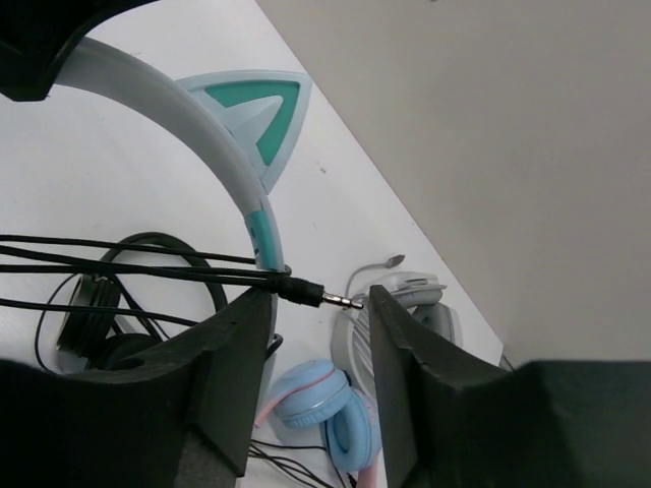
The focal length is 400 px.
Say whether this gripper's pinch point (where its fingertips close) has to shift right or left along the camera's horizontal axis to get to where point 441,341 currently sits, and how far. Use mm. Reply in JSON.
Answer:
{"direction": "right", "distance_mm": 30}

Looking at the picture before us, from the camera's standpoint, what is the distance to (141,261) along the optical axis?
0.423 m

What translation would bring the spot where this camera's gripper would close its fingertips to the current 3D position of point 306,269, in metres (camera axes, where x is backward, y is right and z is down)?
(-0.425, -0.034, 0.022)

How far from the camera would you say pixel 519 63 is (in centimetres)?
58.1

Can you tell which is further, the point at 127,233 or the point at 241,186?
the point at 127,233

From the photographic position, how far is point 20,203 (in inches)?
14.74

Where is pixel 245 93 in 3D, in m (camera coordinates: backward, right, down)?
(-0.151, -0.034, -0.056)

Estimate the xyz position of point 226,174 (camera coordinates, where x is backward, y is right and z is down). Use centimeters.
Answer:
(-14.2, -3.8, -2.4)

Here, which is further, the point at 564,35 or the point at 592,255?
the point at 592,255

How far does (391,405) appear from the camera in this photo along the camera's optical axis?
0.312 feet

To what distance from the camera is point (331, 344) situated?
0.548m

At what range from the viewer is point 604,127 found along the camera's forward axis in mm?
564

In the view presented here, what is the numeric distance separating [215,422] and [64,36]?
0.378 ft

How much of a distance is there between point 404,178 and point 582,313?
1.340 feet

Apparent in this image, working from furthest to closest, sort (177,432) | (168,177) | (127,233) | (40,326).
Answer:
(168,177)
(127,233)
(40,326)
(177,432)

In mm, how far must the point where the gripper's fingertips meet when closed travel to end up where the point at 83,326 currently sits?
262

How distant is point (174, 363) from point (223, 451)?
2.9 centimetres

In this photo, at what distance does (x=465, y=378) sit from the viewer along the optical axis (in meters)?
0.065

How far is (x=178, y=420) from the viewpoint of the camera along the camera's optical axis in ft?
0.212

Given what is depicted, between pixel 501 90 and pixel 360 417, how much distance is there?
20.20 inches

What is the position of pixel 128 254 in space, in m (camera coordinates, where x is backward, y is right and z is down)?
(-0.416, -0.216, 0.014)

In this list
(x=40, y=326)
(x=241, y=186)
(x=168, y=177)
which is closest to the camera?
(x=241, y=186)

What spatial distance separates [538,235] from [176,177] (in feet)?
1.938

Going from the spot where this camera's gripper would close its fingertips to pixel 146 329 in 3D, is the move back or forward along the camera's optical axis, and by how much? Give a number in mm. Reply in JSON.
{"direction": "forward", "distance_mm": 226}

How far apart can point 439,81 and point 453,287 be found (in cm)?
39.2

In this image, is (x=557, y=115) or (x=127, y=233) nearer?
(x=127, y=233)

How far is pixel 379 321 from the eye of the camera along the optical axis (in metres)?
0.117
